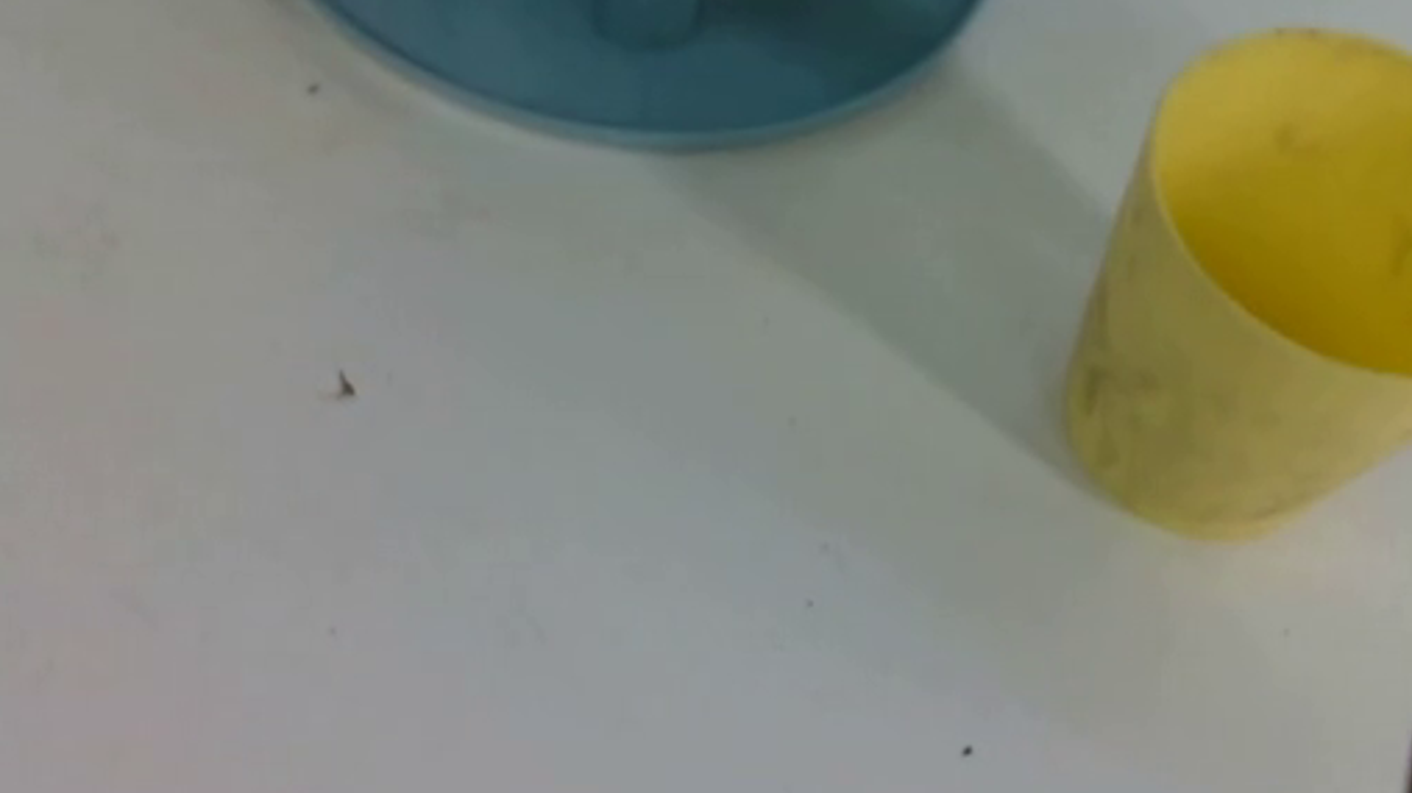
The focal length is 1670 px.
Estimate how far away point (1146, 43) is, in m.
0.423
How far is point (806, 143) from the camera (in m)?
0.384
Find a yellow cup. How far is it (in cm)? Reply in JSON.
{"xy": [1340, 249], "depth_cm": 34.0}
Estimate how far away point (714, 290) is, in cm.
35.8
